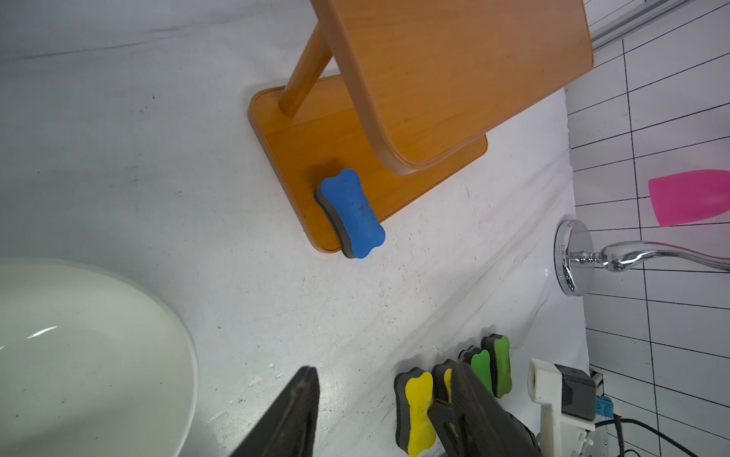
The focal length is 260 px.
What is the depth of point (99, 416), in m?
0.15
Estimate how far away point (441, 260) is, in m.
0.32
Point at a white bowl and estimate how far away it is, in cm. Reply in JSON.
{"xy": [100, 365], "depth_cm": 15.1}
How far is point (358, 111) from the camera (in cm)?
10.5
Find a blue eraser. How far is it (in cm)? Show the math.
Position in the image: (340, 197)
Opposite edges: (332, 177), (370, 252)
Size in the image = √((370 − 332)² + (252 − 177)²) = 84 px
True size ≈ 6.8 cm
Distance from the camera = focal length × true size / size in the image = 260 × 6.8 / 84 = 21.0 cm
